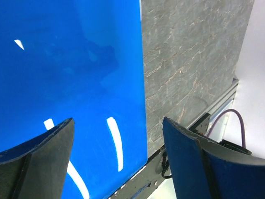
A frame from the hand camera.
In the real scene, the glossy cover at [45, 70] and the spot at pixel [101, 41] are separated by 61 millimeters, point to point.
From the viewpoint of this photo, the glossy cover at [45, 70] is 145 millimeters away.
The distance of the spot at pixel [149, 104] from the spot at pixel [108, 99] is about 93 millimeters.
